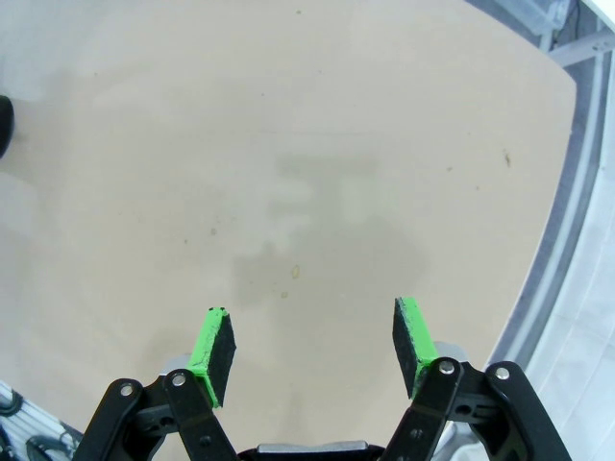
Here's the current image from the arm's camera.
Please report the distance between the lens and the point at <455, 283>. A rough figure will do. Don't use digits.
Thirty-two centimetres

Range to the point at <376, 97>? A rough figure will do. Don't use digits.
Twenty-eight centimetres

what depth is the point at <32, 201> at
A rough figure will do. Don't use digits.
Twenty-seven centimetres

